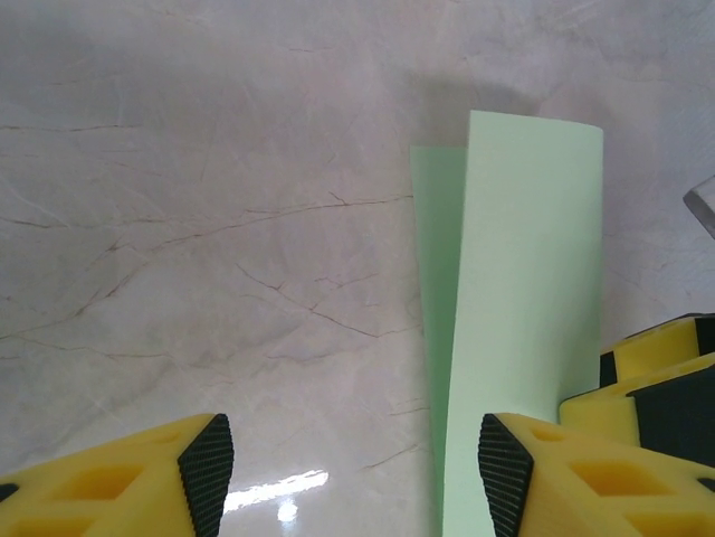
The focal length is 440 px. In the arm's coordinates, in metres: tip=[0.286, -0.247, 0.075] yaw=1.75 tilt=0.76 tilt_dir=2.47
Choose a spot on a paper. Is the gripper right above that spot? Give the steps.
Paper: at (525, 347)
Where the gripper would land: (249, 385)
Gap right in the picture ≈ 0.105 m
Gap up in the picture ≈ 0.005 m
Picture right, in the arm's axes = (cos(yaw), sin(yaw)) = (cos(1.75), sin(1.75)) = (-0.178, 0.984)
Picture up, in the arm's axes = (-sin(yaw), cos(yaw)) = (-0.984, -0.178)
Move = gap right × picture right + gap up × picture up = 0.105 × (-0.178, 0.984) + 0.005 × (-0.984, -0.178) = (-0.024, 0.102) m
New position = tip + move = (0.286, -0.247) + (-0.024, 0.102) = (0.262, -0.145) m
Length of the move = √((-0.024)² + 0.102²) = 0.105 m
Lined up (within 0.02 m)? 0.105 ≥ 0.02, so no
